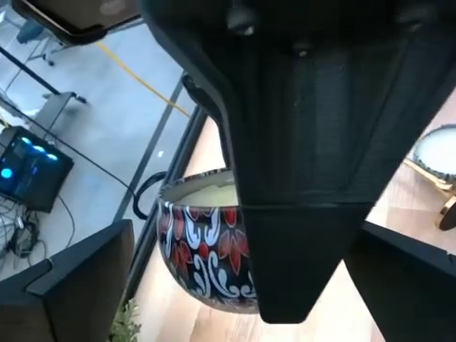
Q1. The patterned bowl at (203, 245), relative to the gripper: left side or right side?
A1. left

